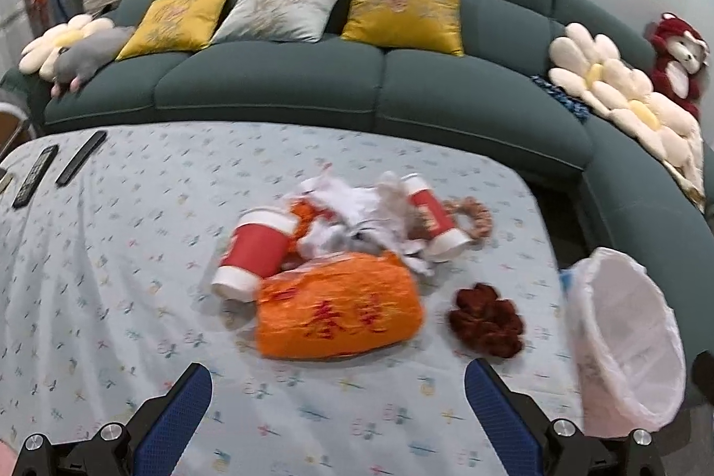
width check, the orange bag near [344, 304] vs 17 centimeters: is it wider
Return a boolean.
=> False
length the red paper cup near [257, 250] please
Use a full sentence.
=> The physical length of the red paper cup near [257, 250] comes to roughly 9.5 centimeters.
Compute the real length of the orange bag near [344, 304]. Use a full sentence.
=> The true length of the orange bag near [344, 304], not its pixel size, is 13.9 centimeters.
